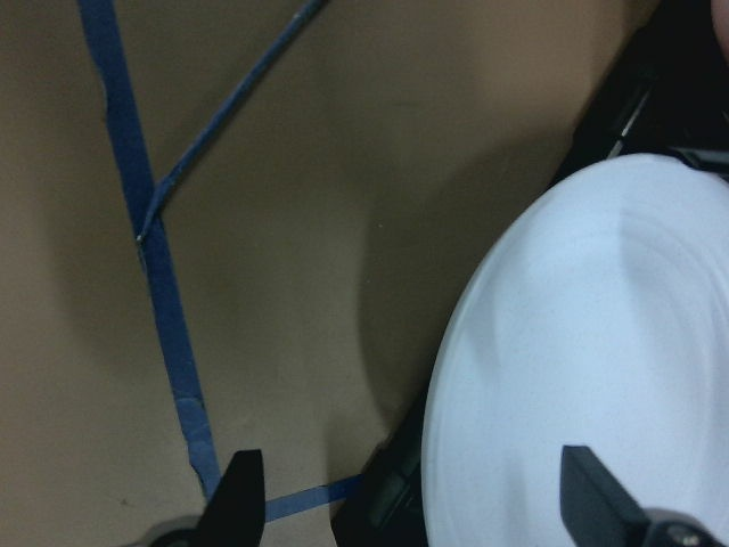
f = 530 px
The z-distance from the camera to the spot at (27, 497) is 187 millimetres.
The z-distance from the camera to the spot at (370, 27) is 184 millimetres.
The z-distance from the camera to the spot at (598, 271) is 211 millimetres.
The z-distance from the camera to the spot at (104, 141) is 168 millimetres.
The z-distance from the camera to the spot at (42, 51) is 157 millimetres.
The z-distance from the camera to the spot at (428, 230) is 209 millimetres.
